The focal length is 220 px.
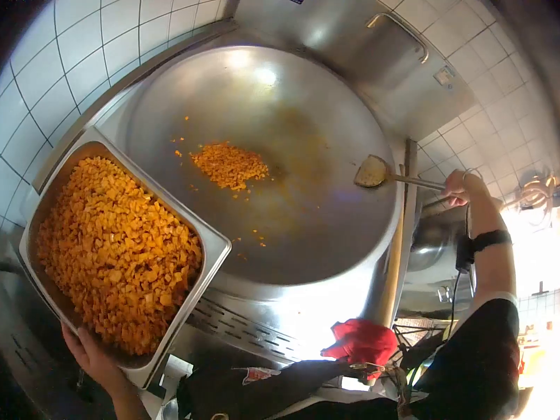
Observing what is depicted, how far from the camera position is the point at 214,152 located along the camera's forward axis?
2.252 ft

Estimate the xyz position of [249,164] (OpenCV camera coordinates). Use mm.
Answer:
(-111, -162, 757)

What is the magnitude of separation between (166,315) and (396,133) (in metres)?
1.097

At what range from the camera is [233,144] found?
0.771m

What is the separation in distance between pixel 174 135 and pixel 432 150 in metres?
1.205

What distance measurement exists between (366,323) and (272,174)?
59.6 cm

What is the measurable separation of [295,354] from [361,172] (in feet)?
2.092

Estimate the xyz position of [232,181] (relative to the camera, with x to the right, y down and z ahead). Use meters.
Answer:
(-0.162, -0.098, 0.711)

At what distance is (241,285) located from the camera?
470mm

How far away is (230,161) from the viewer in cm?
70.2

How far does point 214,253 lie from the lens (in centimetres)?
25.0

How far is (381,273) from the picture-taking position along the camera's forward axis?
0.582 metres

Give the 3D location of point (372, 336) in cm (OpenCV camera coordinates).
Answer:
(23.5, 32.5, 44.5)

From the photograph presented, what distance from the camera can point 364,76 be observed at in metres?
0.944

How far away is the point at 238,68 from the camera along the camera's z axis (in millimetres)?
686

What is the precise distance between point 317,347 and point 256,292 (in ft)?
0.713

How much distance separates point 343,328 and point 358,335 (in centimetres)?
4.8

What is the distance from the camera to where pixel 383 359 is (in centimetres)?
40.3
